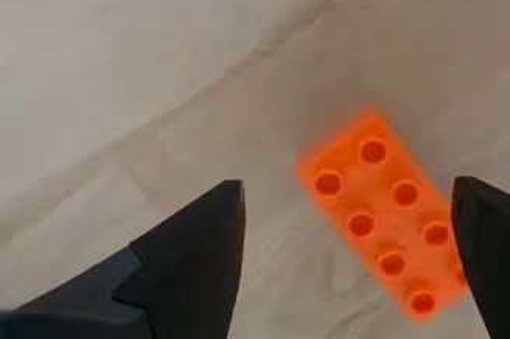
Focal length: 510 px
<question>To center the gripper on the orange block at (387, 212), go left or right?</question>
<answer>right</answer>
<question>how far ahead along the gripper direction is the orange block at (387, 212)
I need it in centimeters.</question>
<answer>3.5 cm</answer>
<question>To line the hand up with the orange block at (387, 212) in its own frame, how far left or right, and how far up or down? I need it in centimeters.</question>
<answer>right: 1.5 cm; down: 2.4 cm</answer>
